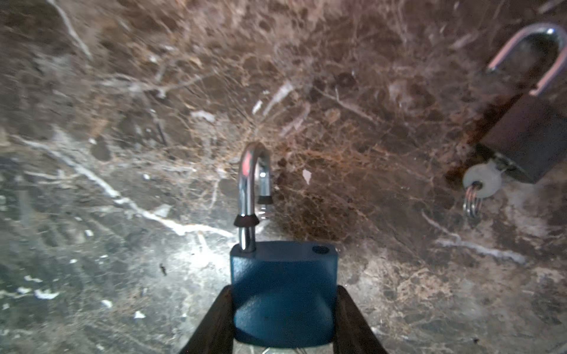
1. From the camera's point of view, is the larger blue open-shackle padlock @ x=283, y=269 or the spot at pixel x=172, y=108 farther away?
the spot at pixel x=172, y=108
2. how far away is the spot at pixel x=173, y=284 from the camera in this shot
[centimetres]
About 14.6 centimetres from the camera.
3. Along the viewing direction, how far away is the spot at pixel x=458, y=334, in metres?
Somewhere near 0.123 metres.
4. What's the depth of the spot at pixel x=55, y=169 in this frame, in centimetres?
Maybe 14.7 centimetres.
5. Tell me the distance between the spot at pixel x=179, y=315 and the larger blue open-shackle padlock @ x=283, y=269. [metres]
approx 0.122 metres
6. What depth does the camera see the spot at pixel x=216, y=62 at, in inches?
4.8 inches from the camera.
